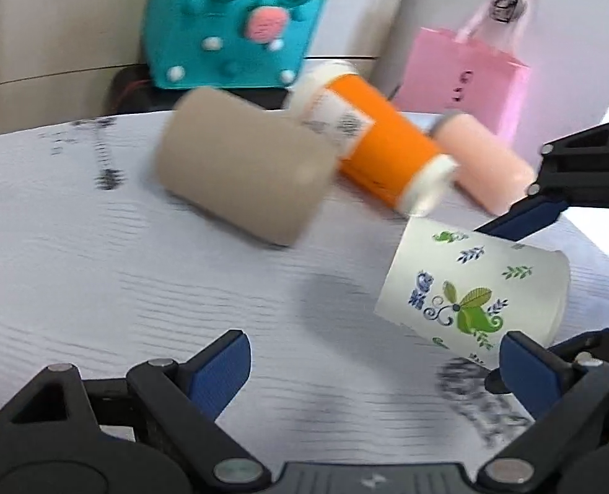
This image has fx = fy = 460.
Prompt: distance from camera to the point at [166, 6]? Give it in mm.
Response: Approximately 647 mm.

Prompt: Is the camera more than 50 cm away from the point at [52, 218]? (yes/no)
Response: No.

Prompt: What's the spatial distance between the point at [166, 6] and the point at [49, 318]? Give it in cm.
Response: Approximately 60.5 cm.

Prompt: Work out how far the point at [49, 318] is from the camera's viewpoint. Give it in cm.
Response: Approximately 21.8 cm.

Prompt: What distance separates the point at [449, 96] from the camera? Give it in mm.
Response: Approximately 994 mm.

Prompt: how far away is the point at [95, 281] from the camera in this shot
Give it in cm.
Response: Approximately 24.4 cm.

